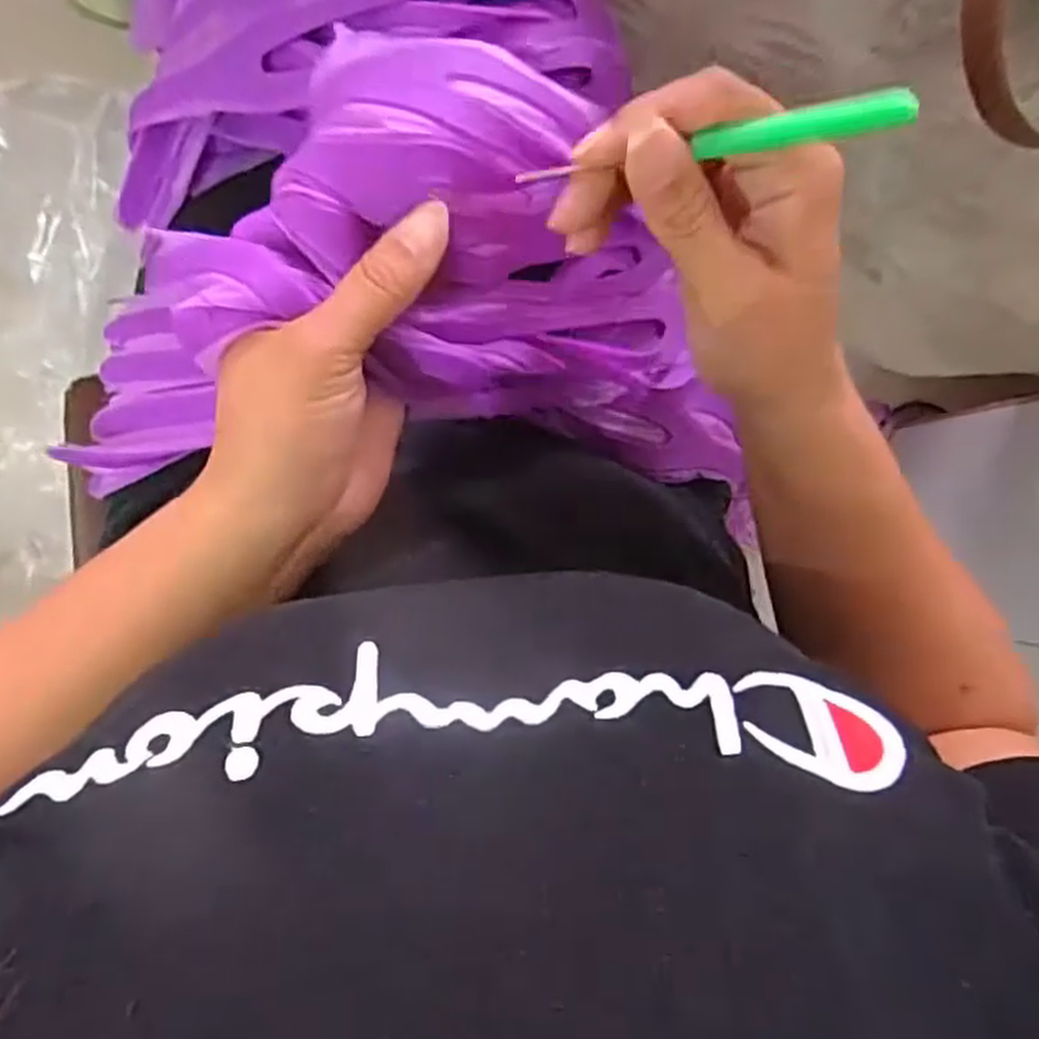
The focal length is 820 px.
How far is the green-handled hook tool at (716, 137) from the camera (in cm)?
25.0
